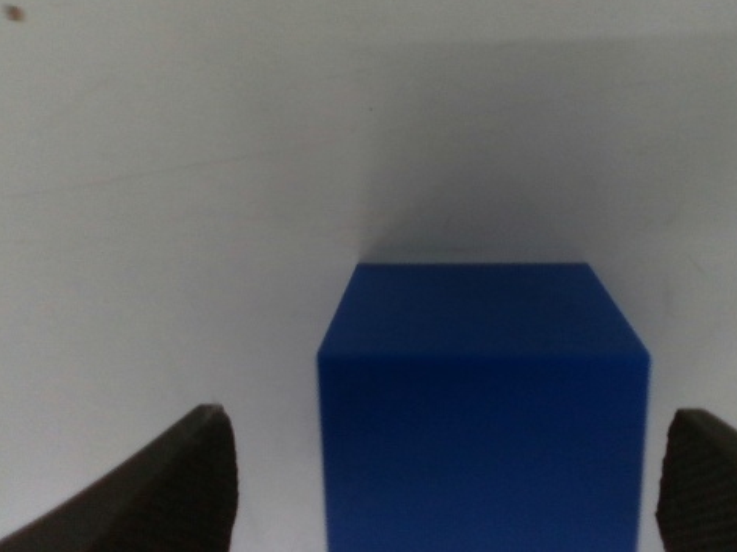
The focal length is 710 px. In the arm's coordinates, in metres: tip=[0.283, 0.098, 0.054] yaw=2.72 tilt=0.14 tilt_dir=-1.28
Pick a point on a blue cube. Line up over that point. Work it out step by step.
Blue cube: pixel (481, 399)
Spot straight below the gripper: (449, 457)
Offset right in the picture ≈ 0.005 m
Offset up in the picture ≈ 0.011 m
Picture right, in the arm's axes = (cos(yaw), sin(yaw)) = (cos(2.72), sin(2.72)) = (-0.912, 0.409)
Picture up, in the arm's axes = (-sin(yaw), cos(yaw)) = (-0.409, -0.912)
Move = offset right · picture right + offset up · picture up = 0.005 · (-0.912, 0.409) + 0.011 · (-0.409, -0.912) = (-0.009, -0.008) m
Goal = tip + move = (0.283, 0.098) + (-0.009, -0.008) = (0.274, 0.090) m
Length of the move = √((-0.009)² + (-0.008)²) = 0.012 m
Already lined up (within 0.02 m)? 0.012 < 0.02, so yes
